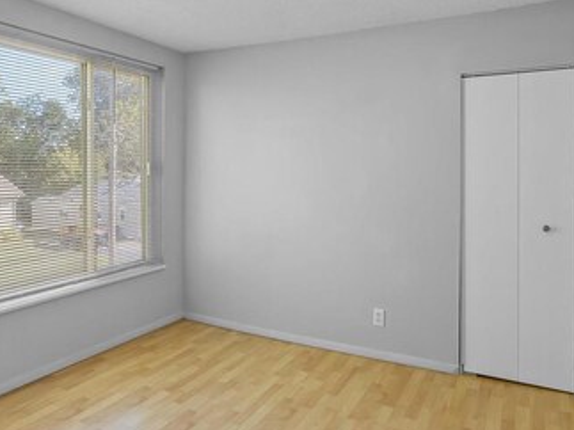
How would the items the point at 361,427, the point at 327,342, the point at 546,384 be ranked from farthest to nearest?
the point at 327,342 > the point at 546,384 > the point at 361,427

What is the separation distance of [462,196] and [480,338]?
991mm

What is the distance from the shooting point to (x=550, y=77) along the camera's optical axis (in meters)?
3.00

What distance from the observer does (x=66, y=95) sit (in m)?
3.27

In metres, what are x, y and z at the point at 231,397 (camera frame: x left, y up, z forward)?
(0.35, -1.11, 3.01)

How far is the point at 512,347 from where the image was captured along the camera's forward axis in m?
3.27

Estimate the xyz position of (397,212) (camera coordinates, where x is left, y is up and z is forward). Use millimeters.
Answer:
(-837, 38, 3575)

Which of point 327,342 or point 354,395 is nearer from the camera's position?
point 354,395

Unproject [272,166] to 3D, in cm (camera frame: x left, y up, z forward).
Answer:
(13, 44, 403)

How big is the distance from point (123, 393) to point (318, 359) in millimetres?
1413

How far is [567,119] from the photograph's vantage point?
298cm

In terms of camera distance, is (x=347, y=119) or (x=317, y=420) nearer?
(x=317, y=420)

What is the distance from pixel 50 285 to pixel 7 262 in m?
0.36

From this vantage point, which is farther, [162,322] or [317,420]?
[162,322]

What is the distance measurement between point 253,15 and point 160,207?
1.93 m

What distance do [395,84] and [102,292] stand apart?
2763 mm

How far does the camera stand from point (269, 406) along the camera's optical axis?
291 centimetres

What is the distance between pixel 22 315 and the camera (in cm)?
305

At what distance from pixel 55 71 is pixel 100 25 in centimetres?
52

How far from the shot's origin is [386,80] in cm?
351

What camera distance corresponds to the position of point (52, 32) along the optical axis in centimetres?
304

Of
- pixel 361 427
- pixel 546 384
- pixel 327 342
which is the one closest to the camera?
pixel 361 427

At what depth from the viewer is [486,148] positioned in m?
3.25
